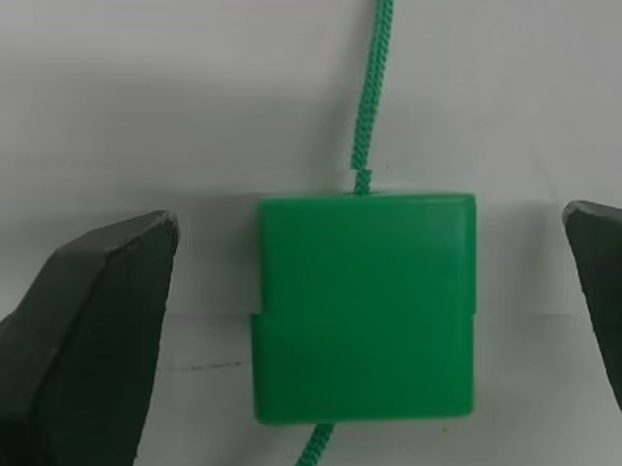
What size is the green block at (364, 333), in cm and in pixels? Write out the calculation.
Real size ≈ 3.3 cm
Edges: (362, 197), (366, 421)
Size in the image = sqrt((366 - 362)^2 + (421 - 197)^2) = 224 px
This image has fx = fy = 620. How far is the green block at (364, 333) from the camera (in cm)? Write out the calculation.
Distance from the camera = focal length * real size / size in the image = 620 * 3.3 / 224 = 9.1 cm
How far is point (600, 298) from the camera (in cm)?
8.8
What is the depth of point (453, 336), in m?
0.090
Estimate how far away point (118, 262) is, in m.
0.075
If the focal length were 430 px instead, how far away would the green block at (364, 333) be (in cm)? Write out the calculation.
Distance from the camera = focal length * real size / size in the image = 430 * 3.3 / 224 = 6.3 cm
